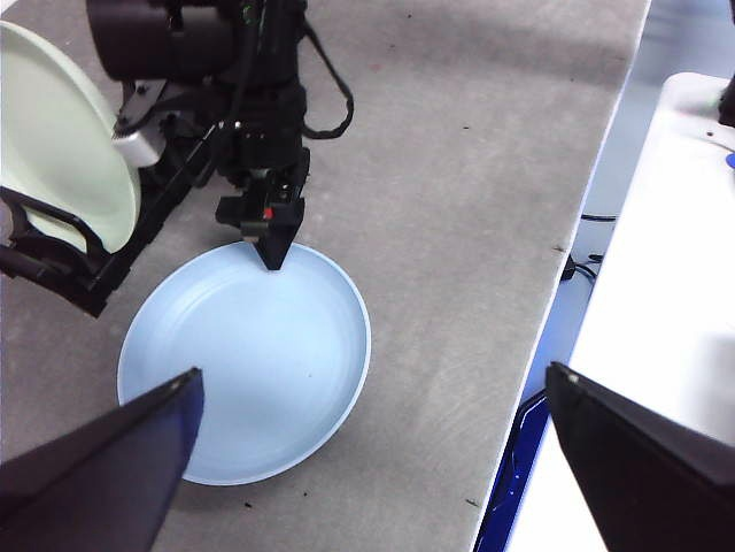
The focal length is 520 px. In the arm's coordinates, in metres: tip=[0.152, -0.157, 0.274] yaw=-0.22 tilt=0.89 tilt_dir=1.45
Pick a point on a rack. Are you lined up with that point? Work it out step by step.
Rack: pixel (70, 270)
Going straight down, the gripper lands at: (429, 508)
Gap right in the picture ≈ -0.303 m
Gap up in the picture ≈ 0.198 m
Picture right, in the arm's axes = (cos(yaw), sin(yaw)) = (cos(-0.22), sin(-0.22)) = (0.976, -0.218)
Picture up, in the arm's axes = (-sin(yaw), cos(yaw)) = (0.218, 0.976)
Move = gap right × picture right + gap up × picture up = -0.303 × (0.976, -0.218) + 0.198 × (0.218, 0.976) = (-0.253, 0.259) m
Target = tip + move = (0.152, -0.157) + (-0.253, 0.259) = (-0.101, 0.102) m
Distance to move = √((-0.253)² + 0.259²) = 0.362 m
Lined up (within 0.02 m)? 0.362 ≥ 0.02, so no
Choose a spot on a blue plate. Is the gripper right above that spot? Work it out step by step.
Blue plate: pixel (247, 363)
Going straight down, the gripper lands at: (429, 508)
Gap right in the picture ≈ -0.140 m
Gap up in the picture ≈ 0.110 m
Picture right, in the arm's axes = (cos(yaw), sin(yaw)) = (cos(-0.22), sin(-0.22)) = (0.976, -0.218)
Picture up, in the arm's axes = (-sin(yaw), cos(yaw)) = (0.218, 0.976)
Move = gap right × picture right + gap up × picture up = -0.140 × (0.976, -0.218) + 0.110 × (0.218, 0.976) = (-0.113, 0.138) m
Target = tip + move = (0.152, -0.157) + (-0.113, 0.138) = (0.039, -0.019) m
Distance to move = √((-0.113)² + 0.138²) = 0.178 m
Lined up (within 0.02 m)? 0.178 ≥ 0.02, so no
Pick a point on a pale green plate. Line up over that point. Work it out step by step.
Pale green plate: pixel (59, 137)
Going straight down, the gripper lands at: (429, 508)
Gap right in the picture ≈ -0.285 m
Gap up in the picture ≈ 0.279 m
Picture right, in the arm's axes = (cos(yaw), sin(yaw)) = (cos(-0.22), sin(-0.22)) = (0.976, -0.218)
Picture up, in the arm's axes = (-sin(yaw), cos(yaw)) = (0.218, 0.976)
Move = gap right × picture right + gap up × picture up = -0.285 × (0.976, -0.218) + 0.279 × (0.218, 0.976) = (-0.217, 0.334) m
Target = tip + move = (0.152, -0.157) + (-0.217, 0.334) = (-0.065, 0.177) m
Distance to move = √((-0.217)² + 0.334²) = 0.398 m
Lined up already (within 0.02 m)? 0.398 ≥ 0.02, so no
